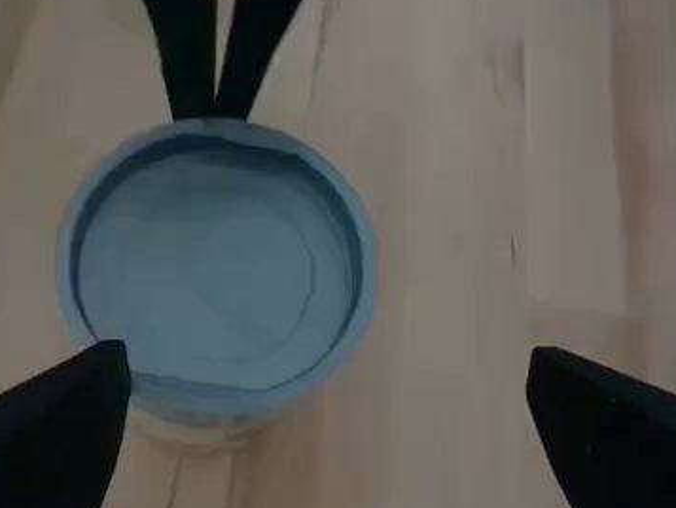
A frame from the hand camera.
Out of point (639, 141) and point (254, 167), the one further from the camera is point (639, 141).
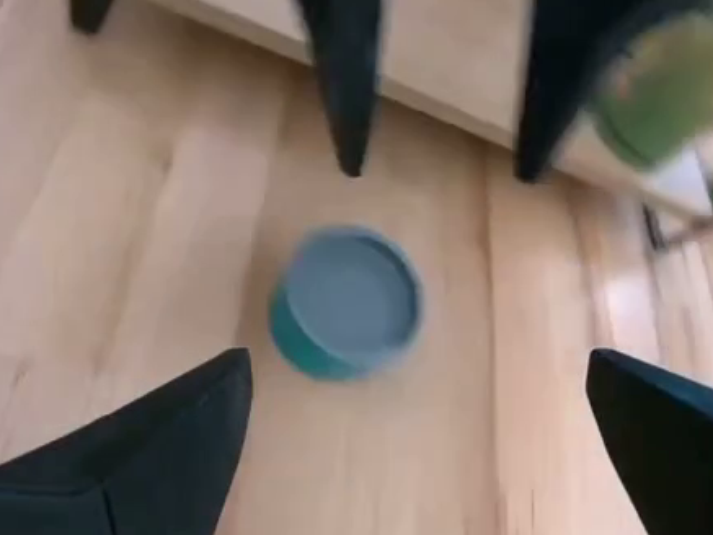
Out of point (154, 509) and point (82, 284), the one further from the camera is point (82, 284).
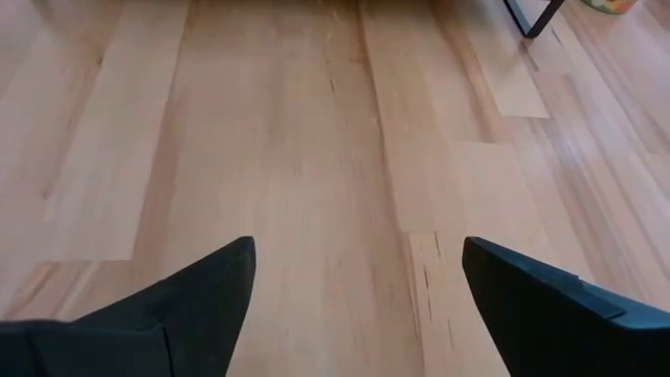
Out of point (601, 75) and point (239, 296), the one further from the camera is point (601, 75).
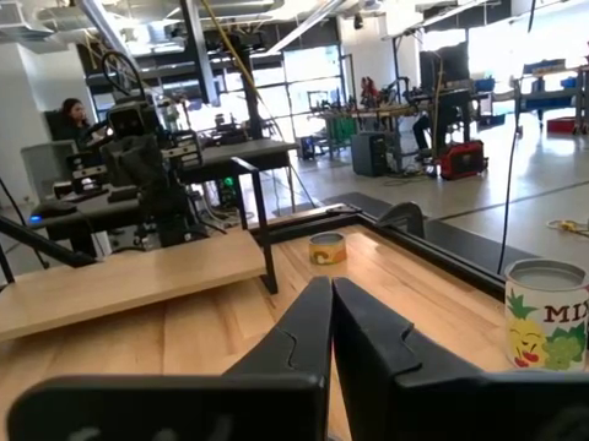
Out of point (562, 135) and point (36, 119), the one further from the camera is point (562, 135).
